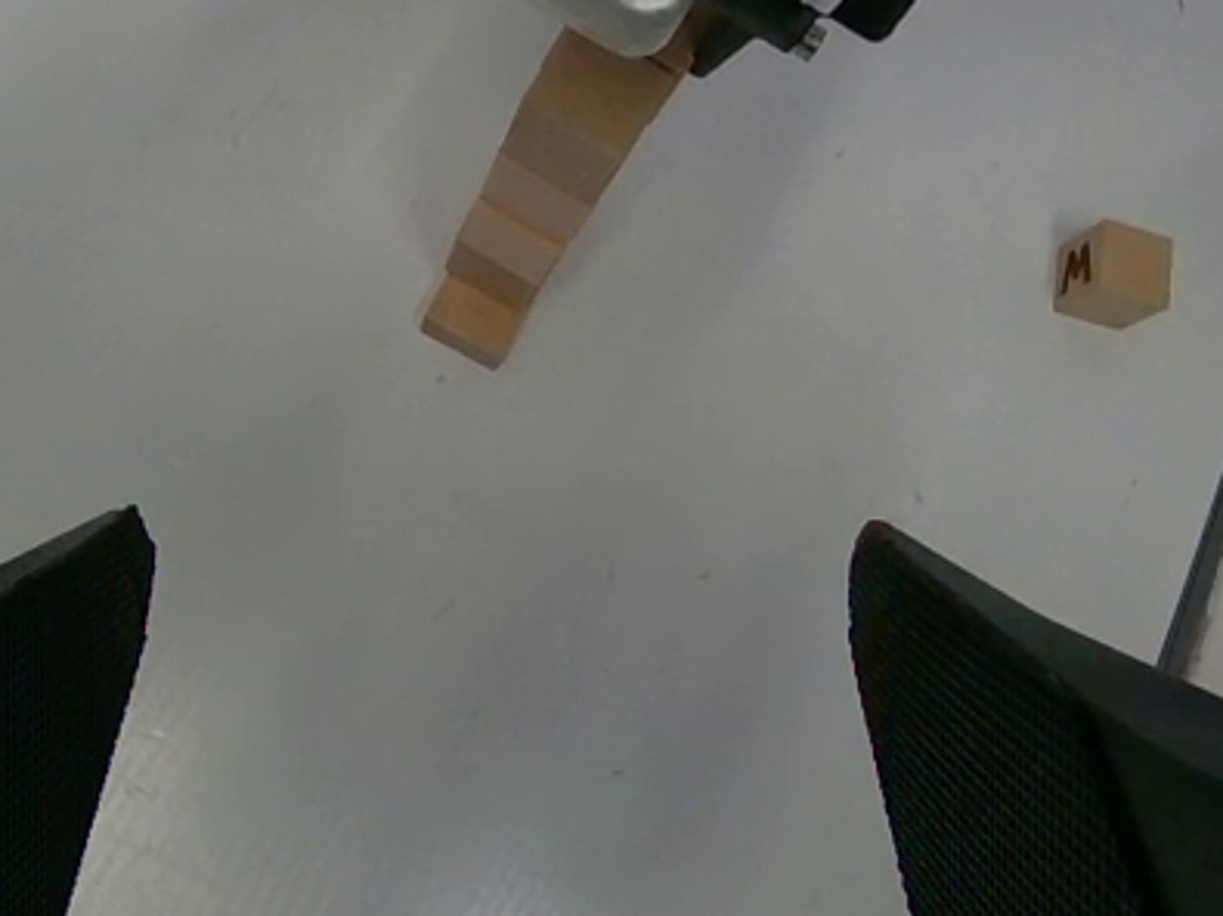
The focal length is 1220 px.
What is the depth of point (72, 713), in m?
0.126
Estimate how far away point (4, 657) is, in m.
0.111
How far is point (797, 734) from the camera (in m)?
0.409
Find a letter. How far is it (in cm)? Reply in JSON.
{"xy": [1113, 273], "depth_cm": 45.4}
